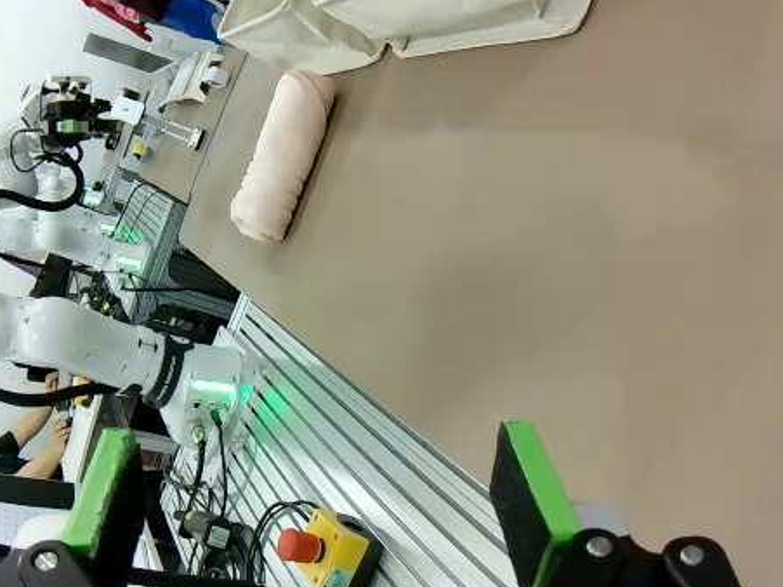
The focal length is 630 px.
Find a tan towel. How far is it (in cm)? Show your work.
Pixel: (294, 127)
Edges: (251, 237), (313, 75)
Apparent span = √((313 - 251)² + (237 - 75)²) = 173 px
Real span ≈ 21.3 cm
Depth = focal length · real span / apparent span = 630 · 21.3 / 173 = 77.6 cm
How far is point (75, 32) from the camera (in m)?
4.375
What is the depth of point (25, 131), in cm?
112.0
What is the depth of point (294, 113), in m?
0.735
